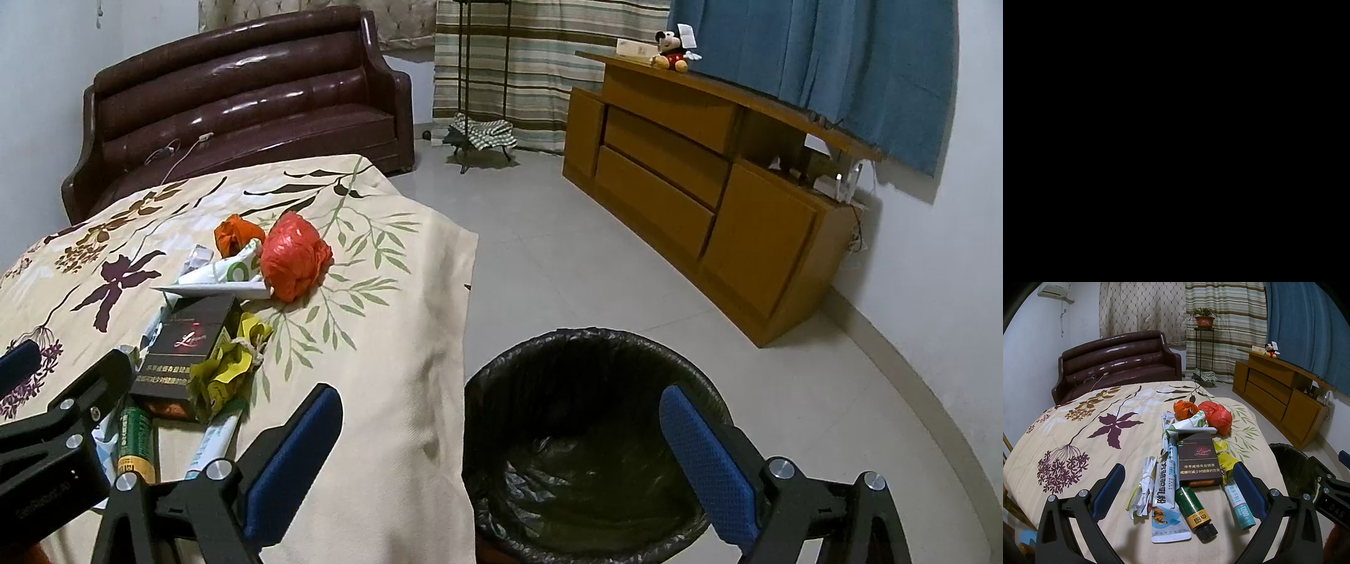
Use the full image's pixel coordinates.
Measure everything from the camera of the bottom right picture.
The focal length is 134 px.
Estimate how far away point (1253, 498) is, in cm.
6.9
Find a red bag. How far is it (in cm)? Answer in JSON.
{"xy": [1216, 416], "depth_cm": 23.7}
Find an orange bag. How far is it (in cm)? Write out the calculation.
Location: (1184, 410)
Edge pixels: (1174, 412), (1197, 406)
Apparent size = sqrt((1197 - 1174)^2 + (412 - 406)^2) = 24 px
Actual size ≈ 5.0 cm
Distance from the camera = focal length * actual size / apparent size = 134 * 5.0 / 24 = 27.9 cm
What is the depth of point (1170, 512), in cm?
12.0
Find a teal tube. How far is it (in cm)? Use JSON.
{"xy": [1239, 505], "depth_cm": 12.3}
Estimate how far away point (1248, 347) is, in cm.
161.8
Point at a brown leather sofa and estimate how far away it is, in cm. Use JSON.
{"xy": [1118, 368], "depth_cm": 176.1}
